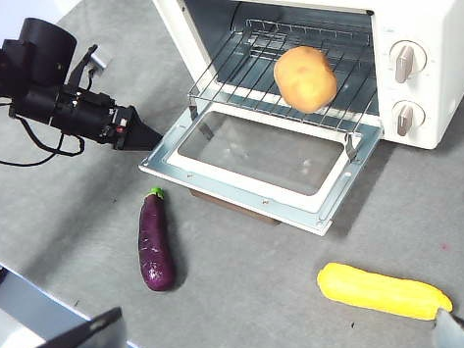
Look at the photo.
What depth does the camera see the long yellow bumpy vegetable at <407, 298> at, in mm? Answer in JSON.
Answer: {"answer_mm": 429}
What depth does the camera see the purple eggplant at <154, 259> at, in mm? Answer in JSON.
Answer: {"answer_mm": 522}
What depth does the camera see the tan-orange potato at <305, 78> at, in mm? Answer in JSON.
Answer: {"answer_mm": 479}
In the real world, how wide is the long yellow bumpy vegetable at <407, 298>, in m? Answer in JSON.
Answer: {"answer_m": 0.033}
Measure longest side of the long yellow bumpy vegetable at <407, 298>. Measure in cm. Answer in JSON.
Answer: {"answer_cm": 13.5}
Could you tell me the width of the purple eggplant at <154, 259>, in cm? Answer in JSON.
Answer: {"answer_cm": 3.2}
